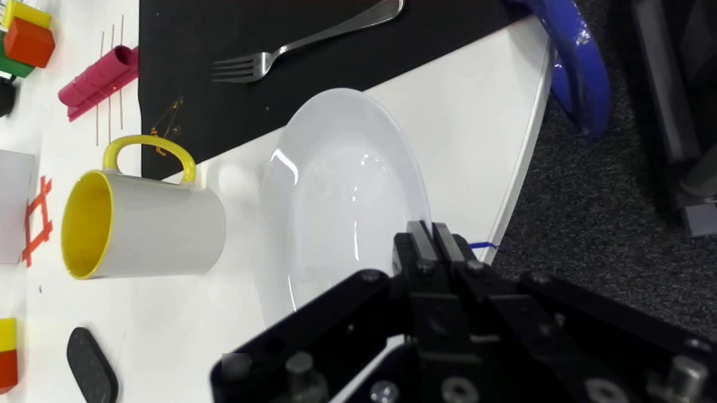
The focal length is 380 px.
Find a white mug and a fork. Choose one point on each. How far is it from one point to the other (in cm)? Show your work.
White mug: pixel (163, 229), depth ≈ 29.3 cm
Fork: pixel (330, 33), depth ≈ 29.6 cm
Offset across the image ≈ 19.7 cm
Depth offset = 29.6 − 29.3 = 0.3 cm
Total distance = √(offset across the image² + depth offset²) = √(19.7² + 0.3²) = 19.7 cm
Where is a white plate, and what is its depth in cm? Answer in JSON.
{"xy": [336, 179], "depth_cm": 25.0}
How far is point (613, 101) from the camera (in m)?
0.841
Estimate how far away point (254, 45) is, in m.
0.348
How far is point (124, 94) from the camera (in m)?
0.481
